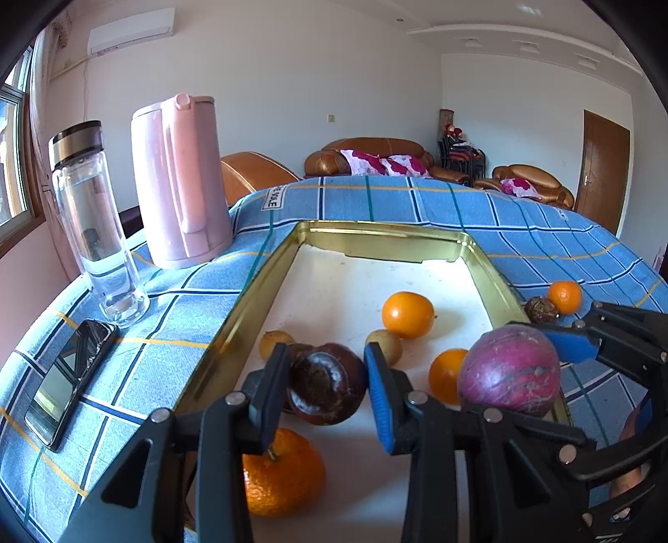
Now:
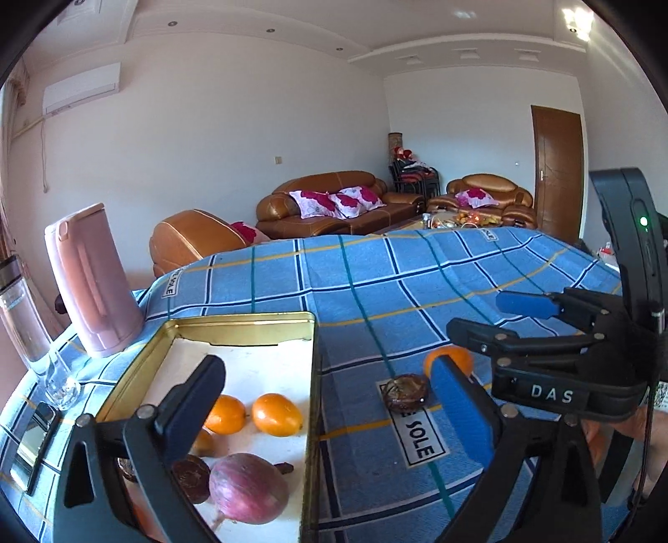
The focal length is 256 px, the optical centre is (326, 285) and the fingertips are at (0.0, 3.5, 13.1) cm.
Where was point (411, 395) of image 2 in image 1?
[551, 310]
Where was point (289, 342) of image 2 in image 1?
[433, 261]
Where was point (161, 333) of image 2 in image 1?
[293, 235]
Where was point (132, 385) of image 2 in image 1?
[266, 285]
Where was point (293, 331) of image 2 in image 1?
[443, 248]
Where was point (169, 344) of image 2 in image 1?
[296, 250]
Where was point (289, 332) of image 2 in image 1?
[439, 250]
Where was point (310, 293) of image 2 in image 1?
[429, 225]
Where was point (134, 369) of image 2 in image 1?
[269, 267]
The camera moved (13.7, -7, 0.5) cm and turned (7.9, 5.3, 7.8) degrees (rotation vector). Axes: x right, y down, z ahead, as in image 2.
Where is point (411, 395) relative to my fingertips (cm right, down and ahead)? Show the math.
In image 1: (551, 310)
Lens distortion: too large to triangulate
Depth ≈ 19.1 cm
Right of the camera ≈ 7.1 cm
Down from the camera ≈ 9.2 cm
From the fingertips = (right, down, depth) − fingertips = (7.1, 9.2, 19.1) − (0.0, 3.5, 13.1) = (7.1, 5.7, 6.0) cm
If I closed now, would that point be between the fingertips? no
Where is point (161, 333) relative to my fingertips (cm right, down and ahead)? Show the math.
In image 1: (293, 235)
Lens distortion: too large to triangulate
Depth ≈ 26.1 cm
Right of the camera ≈ -20.1 cm
Down from the camera ≈ 5.8 cm
From the fingertips = (right, down, depth) − fingertips = (-20.1, 5.8, 26.1) − (0.0, 3.5, 13.1) = (-20.1, 2.3, 13.0) cm
If I closed now, would that point be between the fingertips? no
